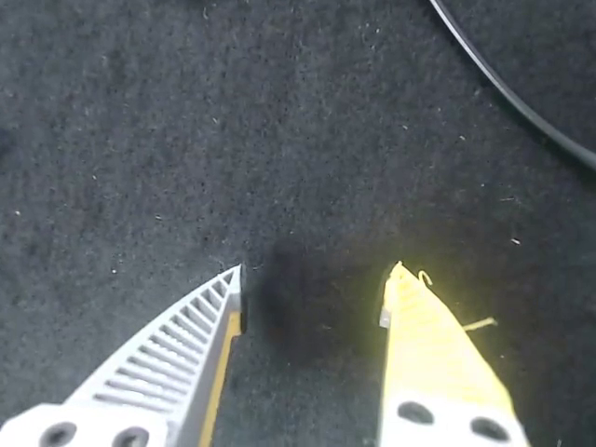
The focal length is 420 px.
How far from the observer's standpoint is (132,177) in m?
0.132

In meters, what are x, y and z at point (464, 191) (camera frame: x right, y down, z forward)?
(0.050, -0.007, 0.120)

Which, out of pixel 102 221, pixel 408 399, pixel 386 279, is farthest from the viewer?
pixel 102 221

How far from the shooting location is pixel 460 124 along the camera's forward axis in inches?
4.71

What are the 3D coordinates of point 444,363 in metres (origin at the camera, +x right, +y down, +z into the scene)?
(0.031, 0.029, 0.084)

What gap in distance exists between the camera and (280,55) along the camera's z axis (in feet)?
0.412

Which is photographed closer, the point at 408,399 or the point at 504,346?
the point at 408,399

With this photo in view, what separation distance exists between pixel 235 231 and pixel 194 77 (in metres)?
0.048

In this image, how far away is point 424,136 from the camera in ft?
0.396

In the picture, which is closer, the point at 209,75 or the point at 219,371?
the point at 219,371

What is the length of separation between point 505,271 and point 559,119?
0.145ft

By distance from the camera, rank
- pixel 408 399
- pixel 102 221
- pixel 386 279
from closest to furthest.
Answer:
1. pixel 408 399
2. pixel 386 279
3. pixel 102 221

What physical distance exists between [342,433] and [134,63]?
0.417 ft

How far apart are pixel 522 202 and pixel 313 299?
0.211ft

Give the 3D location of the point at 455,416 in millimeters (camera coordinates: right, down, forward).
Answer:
(28, 33, 71)

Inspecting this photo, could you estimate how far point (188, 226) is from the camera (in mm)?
129

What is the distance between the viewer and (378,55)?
0.122 meters

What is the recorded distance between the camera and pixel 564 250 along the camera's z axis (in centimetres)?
11.6

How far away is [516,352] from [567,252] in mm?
31

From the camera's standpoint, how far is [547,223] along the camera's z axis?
11.7 centimetres

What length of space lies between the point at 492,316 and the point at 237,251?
0.074 meters

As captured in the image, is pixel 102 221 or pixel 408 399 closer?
pixel 408 399

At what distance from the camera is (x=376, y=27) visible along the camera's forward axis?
122 millimetres
